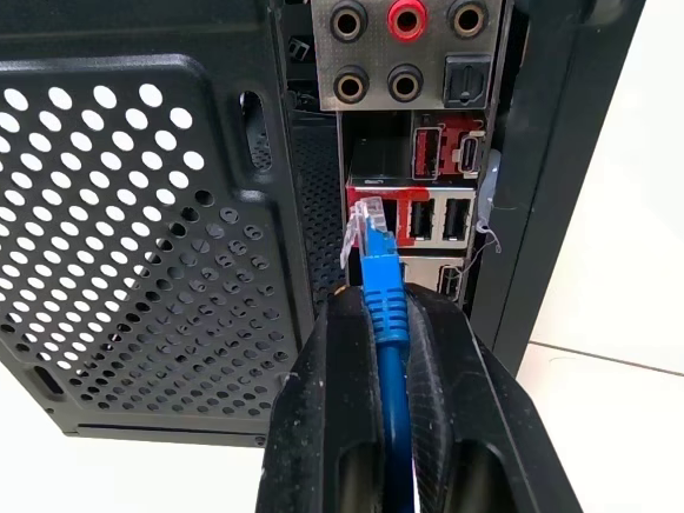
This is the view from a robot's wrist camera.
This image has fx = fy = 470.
So how far away from us is the surface at (622,384) in this picture? -> 0.227 metres.
Judging by depth only, is the surface at (165,354) nearer to the viewer than the surface at (504,141)? -> No.
What is the depth value of the surface at (10,121)? -> 0.108 metres.
